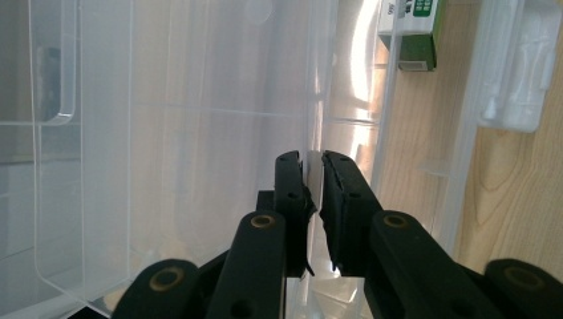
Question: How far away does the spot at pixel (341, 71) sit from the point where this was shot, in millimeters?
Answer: 264 mm.

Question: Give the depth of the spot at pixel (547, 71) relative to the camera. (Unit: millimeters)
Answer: 158 mm.

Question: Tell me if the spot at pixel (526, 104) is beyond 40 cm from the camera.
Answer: Nope.

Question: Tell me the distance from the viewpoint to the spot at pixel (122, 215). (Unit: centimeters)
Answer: 27.5 cm.

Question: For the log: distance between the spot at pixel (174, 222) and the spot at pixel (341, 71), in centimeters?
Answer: 20.9 cm.

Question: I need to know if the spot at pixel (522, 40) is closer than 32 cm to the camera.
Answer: Yep.

